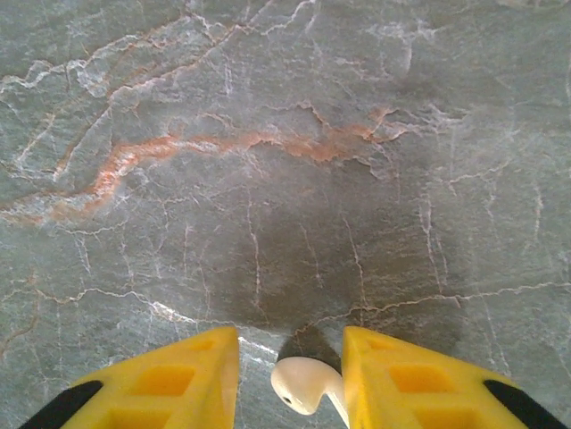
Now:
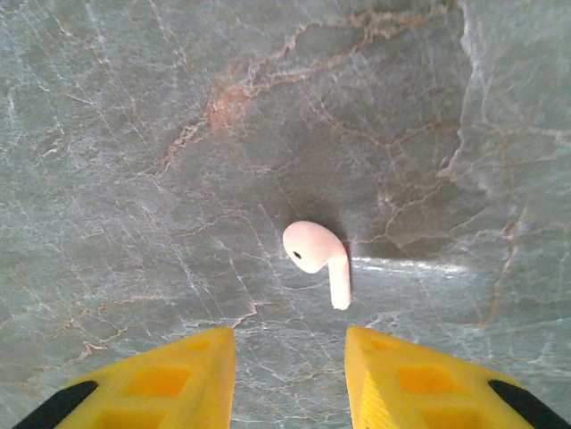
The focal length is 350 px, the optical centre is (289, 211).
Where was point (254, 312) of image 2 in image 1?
out of view
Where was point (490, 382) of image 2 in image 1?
on the gripper
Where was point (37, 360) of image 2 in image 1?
out of view
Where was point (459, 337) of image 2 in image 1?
out of view
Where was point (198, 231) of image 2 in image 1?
out of view
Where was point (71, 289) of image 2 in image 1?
out of view
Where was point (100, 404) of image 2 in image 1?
on the gripper
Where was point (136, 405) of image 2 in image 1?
on the gripper
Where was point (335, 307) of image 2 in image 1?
out of view
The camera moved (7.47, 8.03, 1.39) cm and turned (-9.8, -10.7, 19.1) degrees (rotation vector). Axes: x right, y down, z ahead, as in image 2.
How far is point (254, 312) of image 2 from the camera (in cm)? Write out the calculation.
In image 1: out of view, so can't triangulate
Depth by eye ≈ 13.3 cm
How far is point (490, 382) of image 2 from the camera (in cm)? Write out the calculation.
In image 1: it moves with the camera, so can't triangulate
Depth by eye ≈ 6.3 cm
